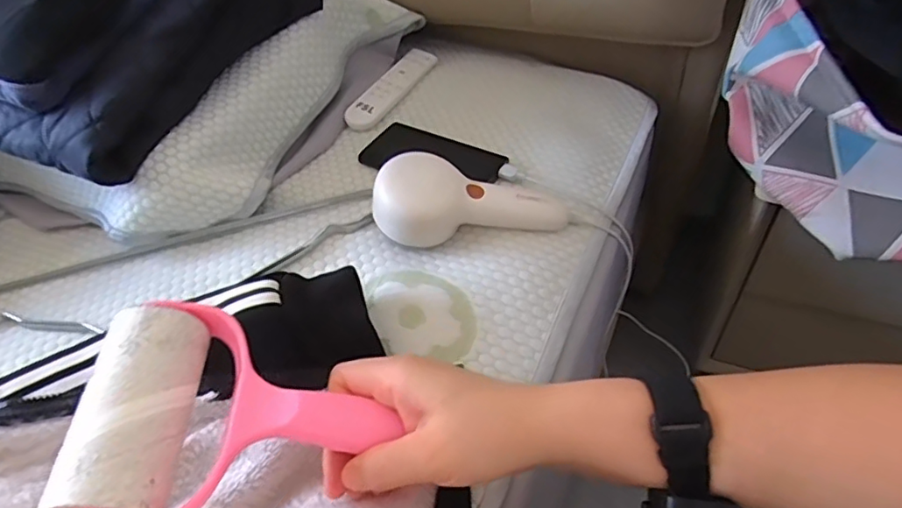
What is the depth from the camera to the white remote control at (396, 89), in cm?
66.9
